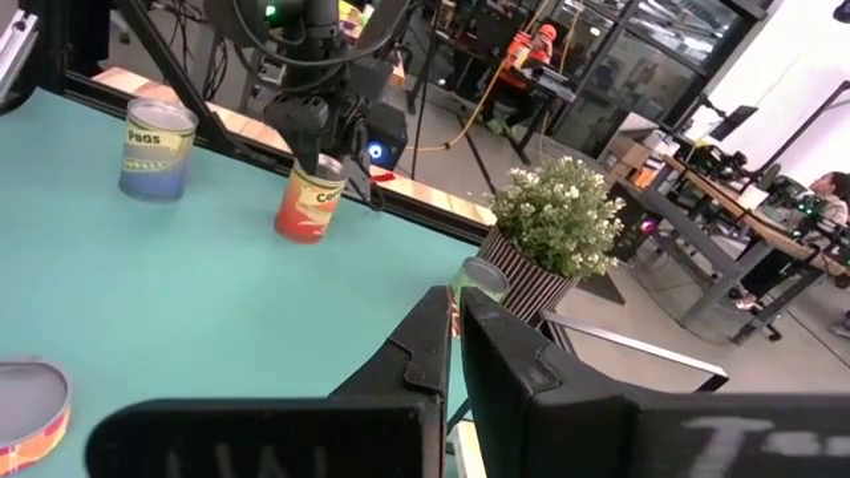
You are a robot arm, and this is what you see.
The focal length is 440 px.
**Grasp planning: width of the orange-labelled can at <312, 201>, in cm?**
6.4

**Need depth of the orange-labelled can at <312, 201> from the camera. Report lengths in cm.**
52.2

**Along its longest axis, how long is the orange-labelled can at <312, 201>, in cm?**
11.6

